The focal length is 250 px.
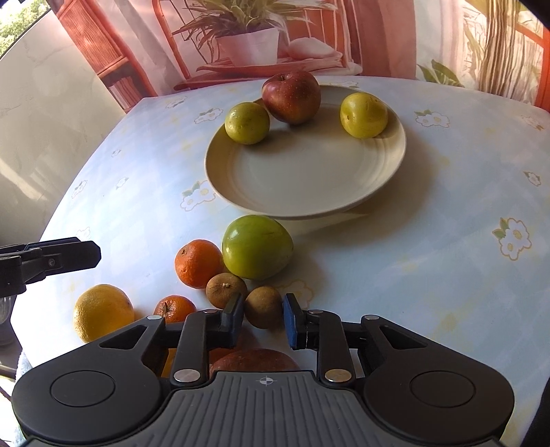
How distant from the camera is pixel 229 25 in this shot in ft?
1.249

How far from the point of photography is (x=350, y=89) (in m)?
0.243

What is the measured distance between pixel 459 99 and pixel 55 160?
1257 mm

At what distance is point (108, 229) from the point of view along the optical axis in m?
0.291

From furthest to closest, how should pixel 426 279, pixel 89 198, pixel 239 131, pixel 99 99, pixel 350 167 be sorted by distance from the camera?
pixel 99 99 > pixel 89 198 > pixel 239 131 > pixel 350 167 > pixel 426 279

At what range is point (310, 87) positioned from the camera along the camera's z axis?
0.221 meters

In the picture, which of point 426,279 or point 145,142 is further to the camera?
point 145,142

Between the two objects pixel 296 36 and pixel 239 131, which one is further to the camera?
pixel 296 36

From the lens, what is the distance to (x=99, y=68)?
0.520m

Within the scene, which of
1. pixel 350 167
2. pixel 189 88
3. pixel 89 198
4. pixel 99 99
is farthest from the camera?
pixel 99 99

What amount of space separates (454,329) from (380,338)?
114mm

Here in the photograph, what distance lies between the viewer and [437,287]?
0.488 ft

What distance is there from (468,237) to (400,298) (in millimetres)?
80

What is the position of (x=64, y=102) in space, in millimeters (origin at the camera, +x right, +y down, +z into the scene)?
(-766, -526, 657)

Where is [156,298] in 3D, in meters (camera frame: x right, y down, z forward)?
(-0.097, 0.053, 0.216)

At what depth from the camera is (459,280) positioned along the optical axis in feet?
0.472

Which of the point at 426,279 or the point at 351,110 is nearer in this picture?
the point at 426,279

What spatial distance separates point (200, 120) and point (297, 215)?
0.263 metres

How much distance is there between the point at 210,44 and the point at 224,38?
0.041 metres

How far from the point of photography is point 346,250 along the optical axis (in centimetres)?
18.6

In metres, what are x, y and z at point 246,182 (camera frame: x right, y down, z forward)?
(-0.016, -0.056, 0.245)

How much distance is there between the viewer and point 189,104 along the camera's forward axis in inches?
15.71

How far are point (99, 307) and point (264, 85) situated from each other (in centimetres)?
26.6
